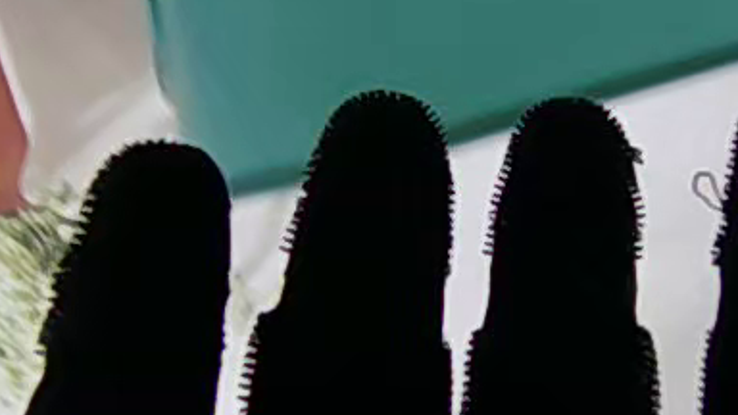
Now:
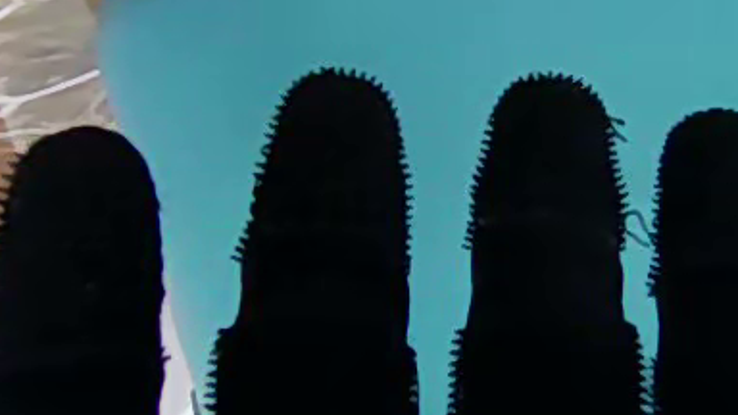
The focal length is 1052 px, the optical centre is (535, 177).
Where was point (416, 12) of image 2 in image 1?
out of view
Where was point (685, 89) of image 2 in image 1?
out of view
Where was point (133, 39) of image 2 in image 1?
out of view
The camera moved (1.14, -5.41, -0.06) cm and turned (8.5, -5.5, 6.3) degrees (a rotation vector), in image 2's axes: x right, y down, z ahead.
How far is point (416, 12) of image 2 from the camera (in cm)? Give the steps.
In image 1: out of view, so can't triangulate
Estimated depth ≈ 22.3 cm
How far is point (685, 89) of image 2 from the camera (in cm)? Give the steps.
In image 1: out of view, so can't triangulate
Estimated depth ≈ 23.3 cm
